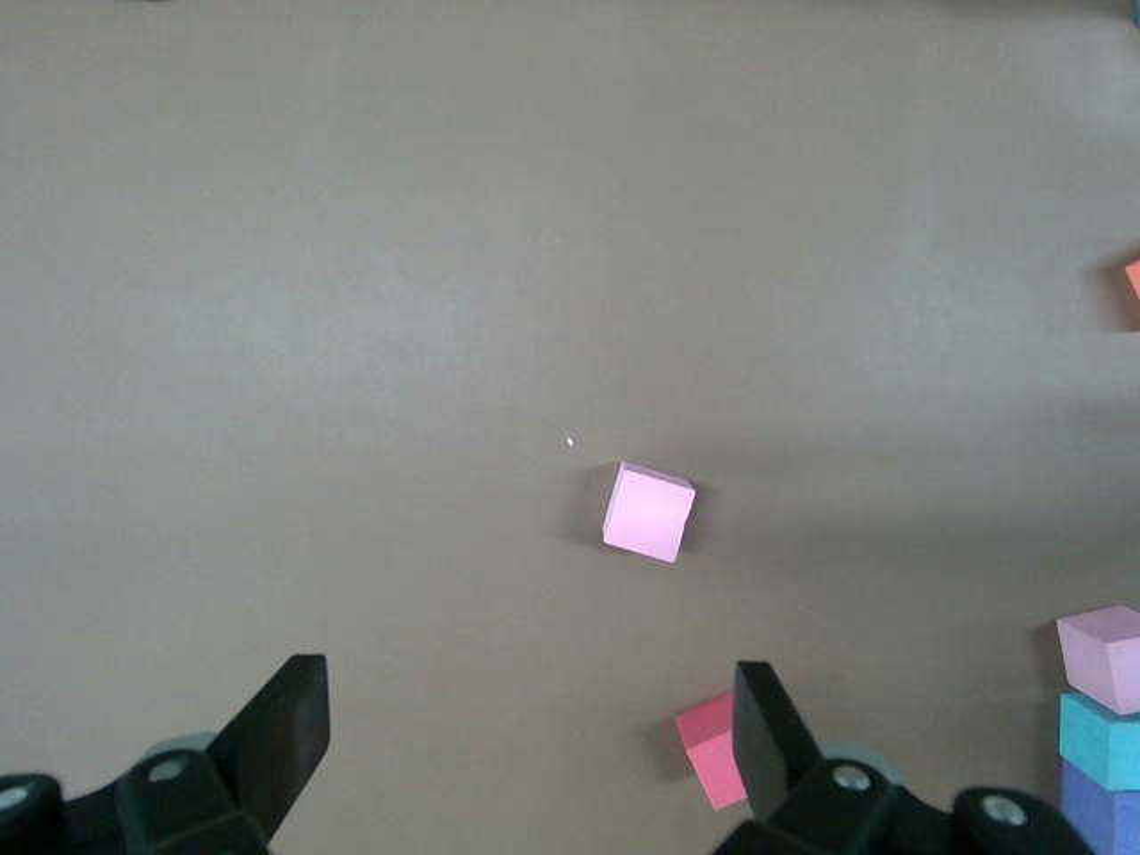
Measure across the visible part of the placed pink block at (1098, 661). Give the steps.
Real size: about 7.6 cm
Edge pixels: (1098, 611), (1098, 700)
Size in pixels = 700 - 611 = 89 px
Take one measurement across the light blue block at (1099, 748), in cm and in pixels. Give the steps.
Real size: about 6.7 cm
Edge pixels: (1099, 704), (1099, 784)
Size in pixels = 784 - 704 = 80 px
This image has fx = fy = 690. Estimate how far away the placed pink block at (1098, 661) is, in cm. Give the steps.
Distance from the camera = focal length * real size / size in pixels = 690 * 7.6 / 89 = 58.9 cm
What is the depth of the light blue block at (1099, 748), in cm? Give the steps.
Distance from the camera = focal length * real size / size in pixels = 690 * 6.7 / 80 = 57.8 cm
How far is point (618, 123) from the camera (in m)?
0.59
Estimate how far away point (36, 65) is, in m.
0.59
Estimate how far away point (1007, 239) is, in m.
0.60
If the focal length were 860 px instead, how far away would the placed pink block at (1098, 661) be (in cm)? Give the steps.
Distance from the camera = focal length * real size / size in pixels = 860 * 7.6 / 89 = 73.4 cm
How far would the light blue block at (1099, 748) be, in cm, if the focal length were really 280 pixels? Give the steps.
Distance from the camera = focal length * real size / size in pixels = 280 * 6.7 / 80 = 23.4 cm
